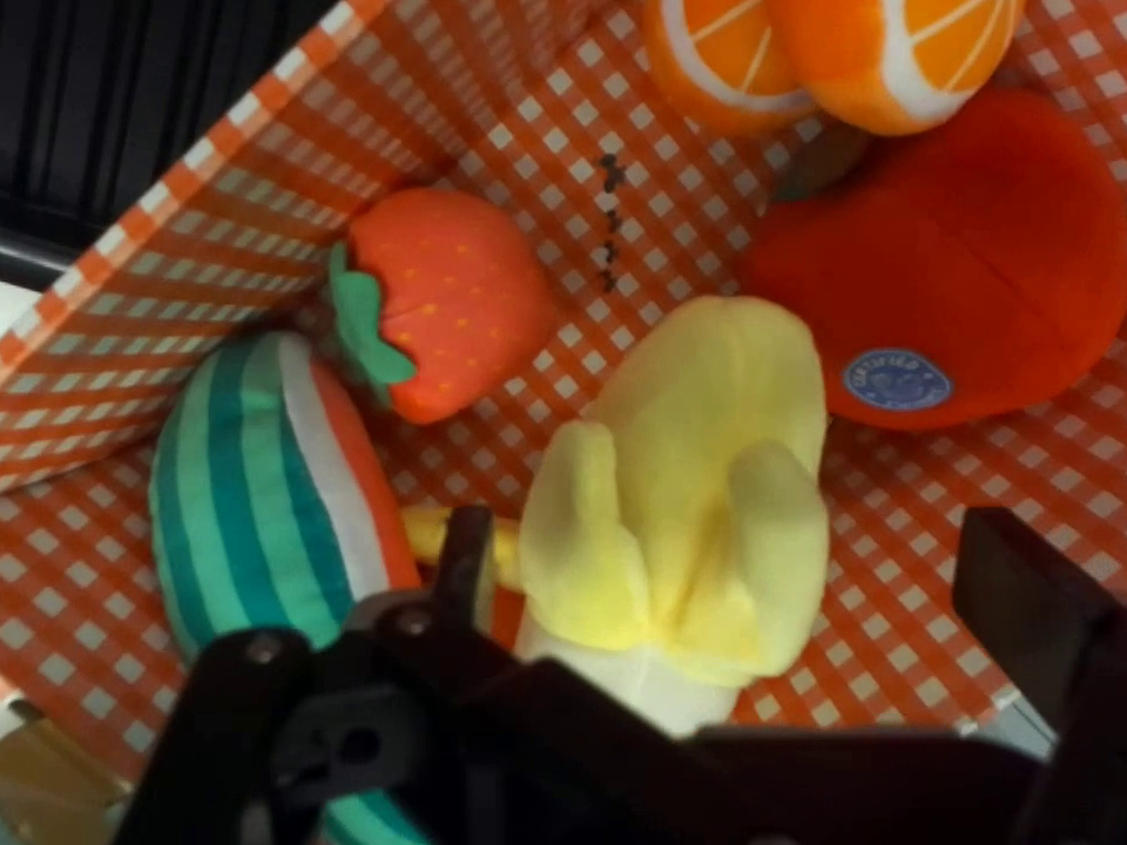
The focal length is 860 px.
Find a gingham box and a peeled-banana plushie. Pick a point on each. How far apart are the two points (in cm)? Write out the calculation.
Gingham box: at (476, 95), depth ≈ 19.9 cm
Peeled-banana plushie: at (674, 524), depth ≈ 16.6 cm
Gap across the image ≈ 10.4 cm
Depth gap = 19.9 - 16.6 = 3.3 cm
Straight-line distance = sqrt(gap across the image^2 + depth gap^2) = sqrt(10.4^2 + 3.3^2) = 10.9 cm
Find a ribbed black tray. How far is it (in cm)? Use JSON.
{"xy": [1, 113], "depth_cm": 23.0}
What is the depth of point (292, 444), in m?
0.18
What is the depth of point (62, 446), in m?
0.19
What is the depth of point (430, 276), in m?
0.19
